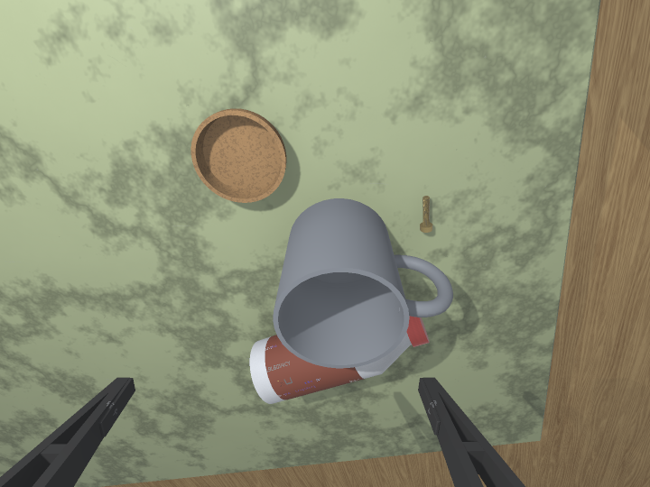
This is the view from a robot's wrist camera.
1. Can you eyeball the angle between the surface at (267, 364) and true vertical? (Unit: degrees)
35
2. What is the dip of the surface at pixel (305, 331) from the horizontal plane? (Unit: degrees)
90
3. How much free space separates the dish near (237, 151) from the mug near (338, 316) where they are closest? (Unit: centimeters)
3
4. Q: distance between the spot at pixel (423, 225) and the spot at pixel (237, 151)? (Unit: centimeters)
15
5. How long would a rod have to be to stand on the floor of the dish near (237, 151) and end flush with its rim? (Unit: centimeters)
1
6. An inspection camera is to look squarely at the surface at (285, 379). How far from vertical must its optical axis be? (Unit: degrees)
24
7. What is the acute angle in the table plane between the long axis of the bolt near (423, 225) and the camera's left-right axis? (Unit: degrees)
81
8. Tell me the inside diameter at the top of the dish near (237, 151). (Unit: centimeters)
6
